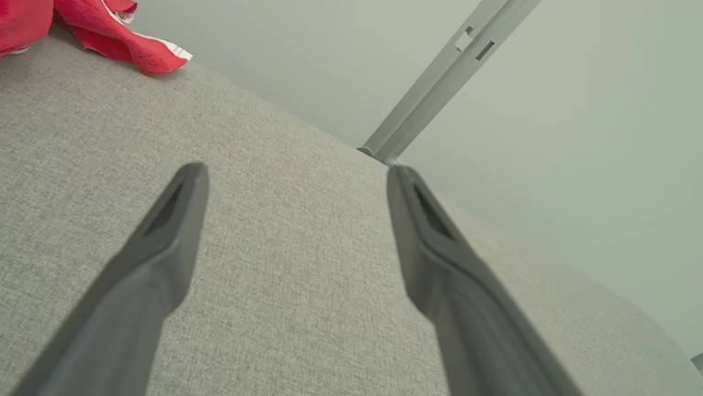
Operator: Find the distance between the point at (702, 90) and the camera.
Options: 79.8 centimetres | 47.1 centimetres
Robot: 79.8 centimetres
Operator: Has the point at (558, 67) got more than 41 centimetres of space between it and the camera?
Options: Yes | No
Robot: Yes
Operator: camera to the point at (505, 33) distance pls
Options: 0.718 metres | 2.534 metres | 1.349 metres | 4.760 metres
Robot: 0.718 metres
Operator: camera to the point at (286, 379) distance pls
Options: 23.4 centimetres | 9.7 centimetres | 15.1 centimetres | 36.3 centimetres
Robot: 23.4 centimetres
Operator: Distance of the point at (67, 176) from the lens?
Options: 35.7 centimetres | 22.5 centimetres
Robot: 22.5 centimetres
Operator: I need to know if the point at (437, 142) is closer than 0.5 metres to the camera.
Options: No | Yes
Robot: No
